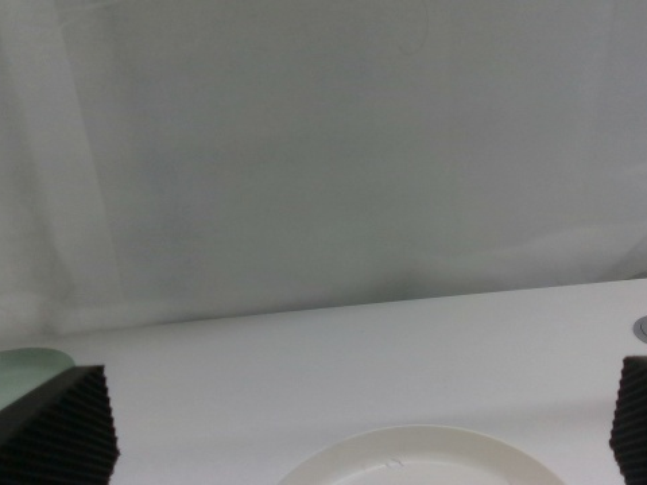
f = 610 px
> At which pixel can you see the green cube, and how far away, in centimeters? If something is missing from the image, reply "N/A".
N/A
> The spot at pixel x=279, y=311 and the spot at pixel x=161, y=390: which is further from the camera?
spot at pixel x=279, y=311
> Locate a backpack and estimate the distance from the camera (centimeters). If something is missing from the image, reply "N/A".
N/A
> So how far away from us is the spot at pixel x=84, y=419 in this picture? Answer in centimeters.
10.9
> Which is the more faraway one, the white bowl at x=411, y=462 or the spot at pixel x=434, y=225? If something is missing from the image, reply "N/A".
spot at pixel x=434, y=225
